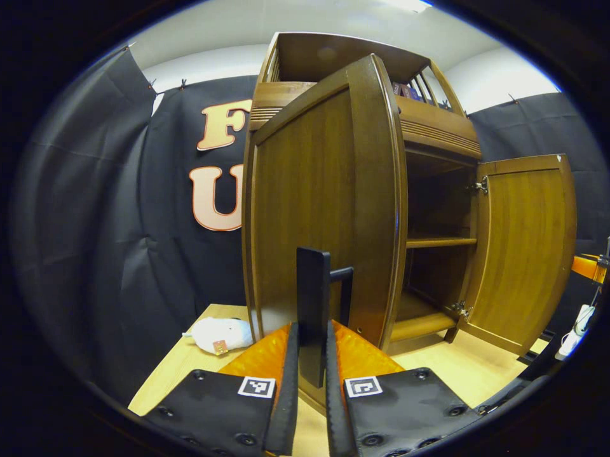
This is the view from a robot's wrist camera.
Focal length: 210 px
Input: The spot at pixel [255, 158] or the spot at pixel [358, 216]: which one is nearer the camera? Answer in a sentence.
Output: It looks like the spot at pixel [358, 216] is nearer.
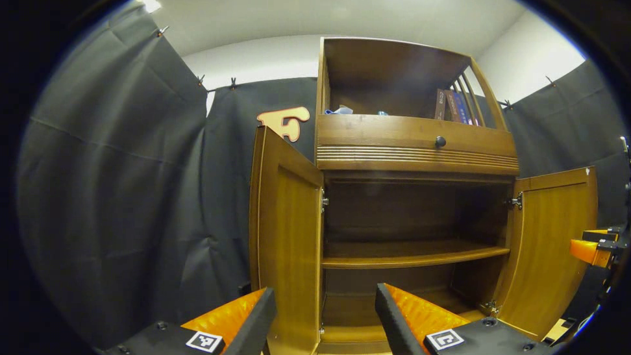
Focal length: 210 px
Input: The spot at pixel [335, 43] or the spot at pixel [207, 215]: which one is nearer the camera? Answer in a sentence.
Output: It looks like the spot at pixel [335, 43] is nearer.
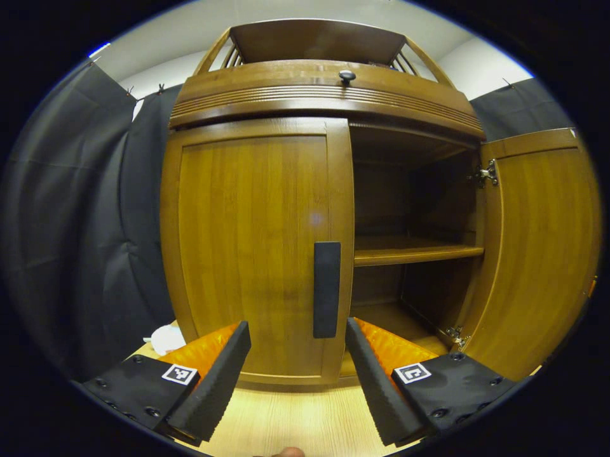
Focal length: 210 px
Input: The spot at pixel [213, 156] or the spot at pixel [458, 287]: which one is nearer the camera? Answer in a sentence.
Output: It looks like the spot at pixel [213, 156] is nearer.
